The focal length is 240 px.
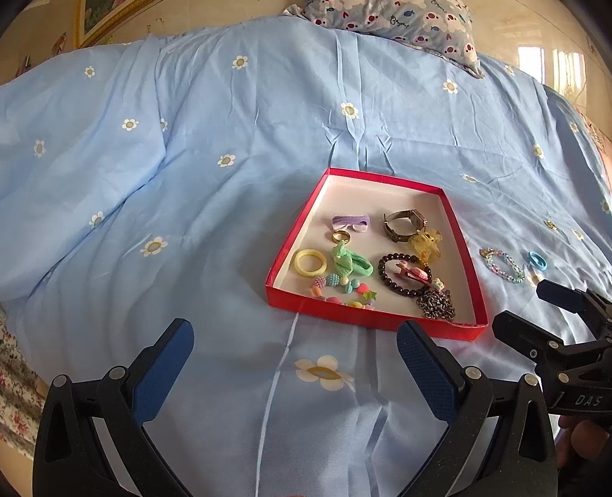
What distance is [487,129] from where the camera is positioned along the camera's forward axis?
464 millimetres

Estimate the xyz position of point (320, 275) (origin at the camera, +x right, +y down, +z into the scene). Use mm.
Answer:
(15, 28, 253)

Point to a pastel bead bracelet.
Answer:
(502, 265)

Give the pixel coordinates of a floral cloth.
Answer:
(7,371)

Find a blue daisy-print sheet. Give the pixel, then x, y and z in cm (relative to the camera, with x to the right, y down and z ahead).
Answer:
(228, 111), at (-20.3, -36.6, 55.2)

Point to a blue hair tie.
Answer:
[538,261]

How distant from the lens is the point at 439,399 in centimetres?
6.4

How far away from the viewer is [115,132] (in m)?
0.464

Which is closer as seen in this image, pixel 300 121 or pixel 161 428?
pixel 161 428

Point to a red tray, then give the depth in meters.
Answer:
[375, 317], 0.190 meters

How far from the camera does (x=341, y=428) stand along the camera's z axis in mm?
112

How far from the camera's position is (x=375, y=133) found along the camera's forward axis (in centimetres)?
52.1

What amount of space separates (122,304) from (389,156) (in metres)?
0.583

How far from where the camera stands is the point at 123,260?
305 mm

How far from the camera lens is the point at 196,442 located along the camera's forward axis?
4.25 inches

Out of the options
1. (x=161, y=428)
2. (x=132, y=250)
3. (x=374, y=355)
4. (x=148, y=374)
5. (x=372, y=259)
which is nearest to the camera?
(x=148, y=374)

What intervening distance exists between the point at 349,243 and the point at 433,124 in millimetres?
465

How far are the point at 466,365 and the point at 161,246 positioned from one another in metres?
0.411

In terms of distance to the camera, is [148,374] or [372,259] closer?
[148,374]

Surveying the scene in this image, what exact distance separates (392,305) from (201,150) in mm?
607

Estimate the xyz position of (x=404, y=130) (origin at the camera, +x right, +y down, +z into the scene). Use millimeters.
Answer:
(246, -293, 516)

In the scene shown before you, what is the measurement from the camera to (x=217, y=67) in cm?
50.9
